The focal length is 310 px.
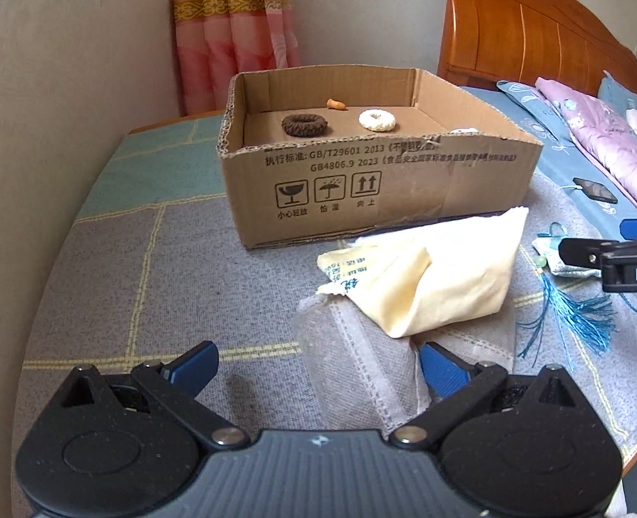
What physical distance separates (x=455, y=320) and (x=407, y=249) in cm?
4.3

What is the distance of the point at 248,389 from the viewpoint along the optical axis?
0.494ft

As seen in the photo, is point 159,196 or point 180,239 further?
point 159,196

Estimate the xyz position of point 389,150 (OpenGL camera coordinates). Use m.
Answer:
(0.044, 0.067, -0.180)

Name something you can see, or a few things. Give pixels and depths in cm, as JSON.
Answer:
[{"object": "crumpled yellow cloth", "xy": [431, 278], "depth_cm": 13.7}]

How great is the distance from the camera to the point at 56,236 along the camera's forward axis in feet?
0.746

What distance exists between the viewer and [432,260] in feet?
0.472

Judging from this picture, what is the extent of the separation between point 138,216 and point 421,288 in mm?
243

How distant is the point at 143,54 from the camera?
16.78 inches

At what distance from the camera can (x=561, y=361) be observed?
15.2 cm

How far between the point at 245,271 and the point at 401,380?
0.123 meters

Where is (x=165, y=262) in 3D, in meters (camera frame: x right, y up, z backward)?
(-0.113, -0.002, -0.210)

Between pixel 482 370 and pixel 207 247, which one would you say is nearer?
pixel 482 370

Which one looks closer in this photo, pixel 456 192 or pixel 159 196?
pixel 456 192

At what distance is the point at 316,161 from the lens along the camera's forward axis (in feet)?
0.574

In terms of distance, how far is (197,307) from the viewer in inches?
7.29

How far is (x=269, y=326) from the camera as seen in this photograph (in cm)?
17.7

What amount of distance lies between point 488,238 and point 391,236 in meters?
0.076
